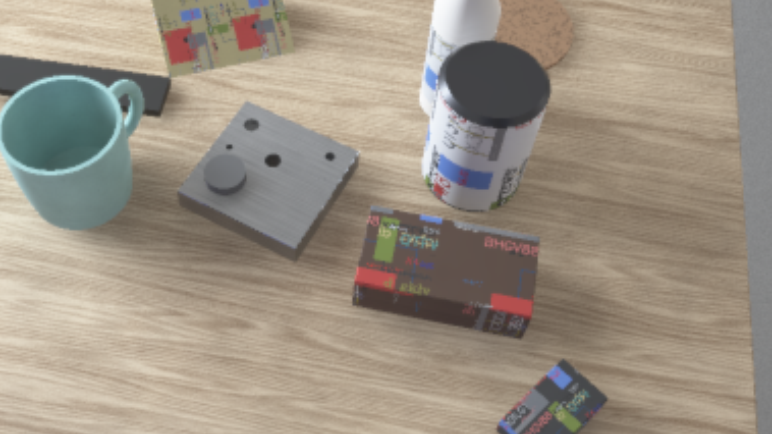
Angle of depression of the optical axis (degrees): 58
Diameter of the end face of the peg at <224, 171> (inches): 1.2
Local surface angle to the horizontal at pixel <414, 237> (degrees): 0
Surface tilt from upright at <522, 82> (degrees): 90
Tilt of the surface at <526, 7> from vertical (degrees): 90
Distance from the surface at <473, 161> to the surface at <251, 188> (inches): 6.3
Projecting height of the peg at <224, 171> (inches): 0.3
